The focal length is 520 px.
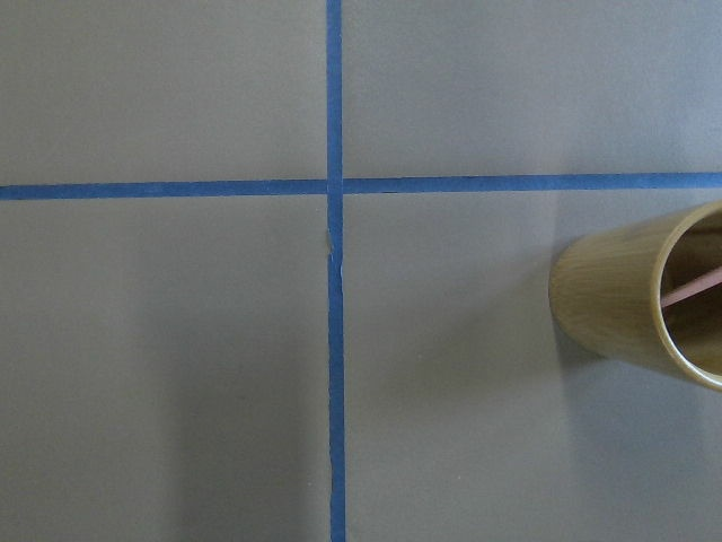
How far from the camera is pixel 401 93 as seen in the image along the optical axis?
34.6 centimetres

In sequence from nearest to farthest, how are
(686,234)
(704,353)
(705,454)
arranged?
(704,353)
(686,234)
(705,454)

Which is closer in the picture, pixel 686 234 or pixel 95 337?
pixel 686 234

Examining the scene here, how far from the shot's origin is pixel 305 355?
0.345 m

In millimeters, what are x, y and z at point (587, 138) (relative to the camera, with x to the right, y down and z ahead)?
(148, -86, 343)

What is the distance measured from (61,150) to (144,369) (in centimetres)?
15.7

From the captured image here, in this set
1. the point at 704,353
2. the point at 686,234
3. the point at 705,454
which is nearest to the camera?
the point at 704,353

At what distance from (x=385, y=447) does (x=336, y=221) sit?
0.499 feet

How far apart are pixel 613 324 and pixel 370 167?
176 mm

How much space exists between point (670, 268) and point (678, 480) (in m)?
0.140

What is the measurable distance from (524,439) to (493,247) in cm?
12.7

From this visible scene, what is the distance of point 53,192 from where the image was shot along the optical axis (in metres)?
0.349

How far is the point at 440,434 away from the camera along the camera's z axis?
342 millimetres

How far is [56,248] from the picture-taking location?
349 mm

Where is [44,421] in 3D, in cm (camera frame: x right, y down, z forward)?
(-21.2, 10.2, 34.8)

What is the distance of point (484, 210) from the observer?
0.344 m

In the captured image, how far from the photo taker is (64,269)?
34.9 centimetres

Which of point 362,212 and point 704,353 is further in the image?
point 362,212

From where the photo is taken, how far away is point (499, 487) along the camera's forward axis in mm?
341

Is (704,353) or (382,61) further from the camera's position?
(382,61)

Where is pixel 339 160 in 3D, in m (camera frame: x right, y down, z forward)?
(-0.016, -0.072, 0.346)

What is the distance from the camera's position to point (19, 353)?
0.349m

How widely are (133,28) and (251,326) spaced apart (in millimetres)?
215
